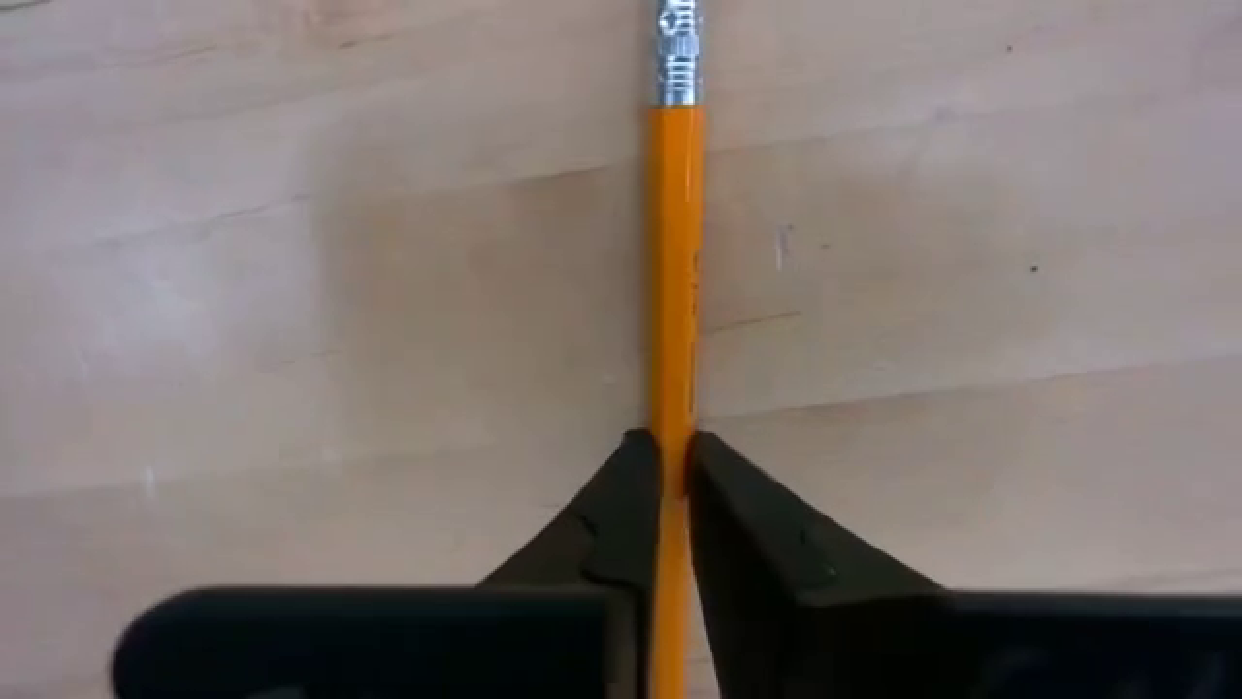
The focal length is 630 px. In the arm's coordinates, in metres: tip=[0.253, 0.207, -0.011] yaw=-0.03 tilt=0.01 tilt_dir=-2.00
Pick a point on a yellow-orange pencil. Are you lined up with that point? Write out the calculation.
Yellow-orange pencil: at (674, 193)
Where the gripper would land: (681, 452)
Error right in the image ≈ -0.003 m
Error up in the image ≈ 0.047 m
Image right, in the arm's axes = (cos(yaw), sin(yaw)) = (cos(-0.03), sin(-0.03)) = (1.000, -0.030)
Image up, in the arm's axes = (-sin(yaw), cos(yaw)) = (0.030, 1.000)
Move = error right × image right + error up × image up = -0.003 × (1.000, -0.030) + 0.047 × (0.030, 1.000) = (-0.002, 0.047) m
Goal = tip + move = (0.253, 0.207) + (-0.002, 0.047) = (0.251, 0.254) m
Length of the move = √((-0.002)² + 0.047²) = 0.047 m
Lined up (within 0.02 m)? 0.047 ≥ 0.02, so no
